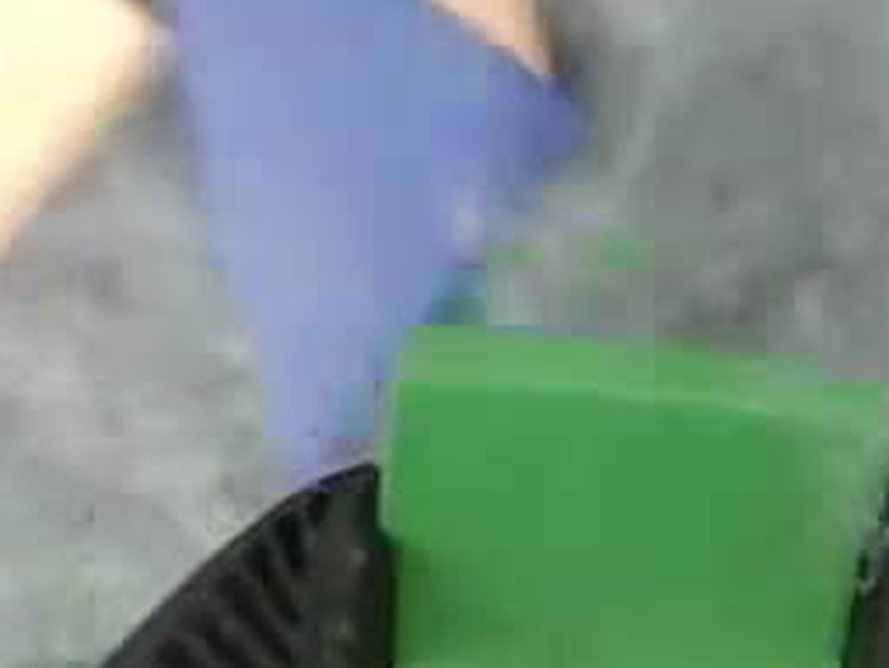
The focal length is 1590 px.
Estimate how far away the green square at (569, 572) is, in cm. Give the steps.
True span ≈ 3.6 cm
Opposite edges: (396, 554), (852, 603)
Apparent span = √((852 − 396)² + (603 − 554)²) = 459 px
Distance = focal length × true span ÷ apparent span = 1590 × 3.6 ÷ 459 = 12.5 cm
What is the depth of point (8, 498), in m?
0.17
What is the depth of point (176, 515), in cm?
17.2
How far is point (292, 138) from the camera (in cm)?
15.8
